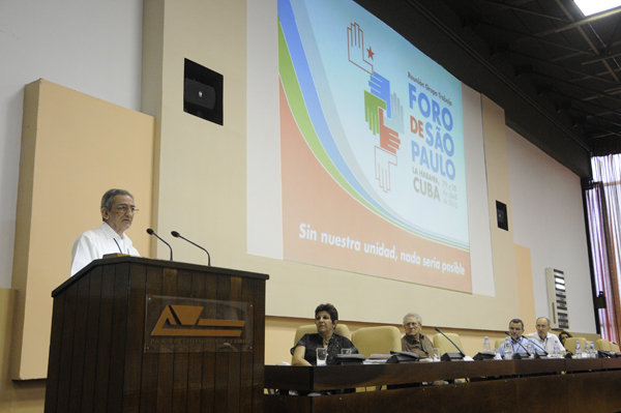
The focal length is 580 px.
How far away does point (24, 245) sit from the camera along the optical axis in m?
2.91

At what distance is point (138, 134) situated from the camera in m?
3.48

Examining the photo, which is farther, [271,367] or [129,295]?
[271,367]

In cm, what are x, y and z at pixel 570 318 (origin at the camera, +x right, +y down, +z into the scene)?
(435, 187, 966)

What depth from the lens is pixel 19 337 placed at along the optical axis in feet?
9.28

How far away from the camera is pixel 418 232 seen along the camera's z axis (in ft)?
18.9

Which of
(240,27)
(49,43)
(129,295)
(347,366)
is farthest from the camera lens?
(240,27)

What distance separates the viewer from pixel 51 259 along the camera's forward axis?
9.70ft

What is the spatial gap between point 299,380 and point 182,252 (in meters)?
1.47

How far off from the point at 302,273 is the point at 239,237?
2.23 feet

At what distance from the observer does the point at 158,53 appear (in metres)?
3.67

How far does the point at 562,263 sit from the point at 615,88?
302 cm

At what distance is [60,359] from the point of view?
1.97 metres

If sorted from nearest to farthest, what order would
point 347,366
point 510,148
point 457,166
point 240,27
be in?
point 347,366 → point 240,27 → point 457,166 → point 510,148

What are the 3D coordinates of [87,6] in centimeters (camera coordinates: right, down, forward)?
(-136, -122, 353)

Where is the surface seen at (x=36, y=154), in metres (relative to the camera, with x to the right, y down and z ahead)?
(-1.41, -0.27, 2.97)

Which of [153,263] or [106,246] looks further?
[106,246]

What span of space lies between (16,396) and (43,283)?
556 mm

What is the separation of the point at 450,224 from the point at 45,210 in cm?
449

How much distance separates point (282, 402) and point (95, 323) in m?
0.87

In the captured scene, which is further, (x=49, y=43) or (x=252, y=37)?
(x=252, y=37)

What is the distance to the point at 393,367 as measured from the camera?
267cm

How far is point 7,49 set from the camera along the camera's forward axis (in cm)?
308
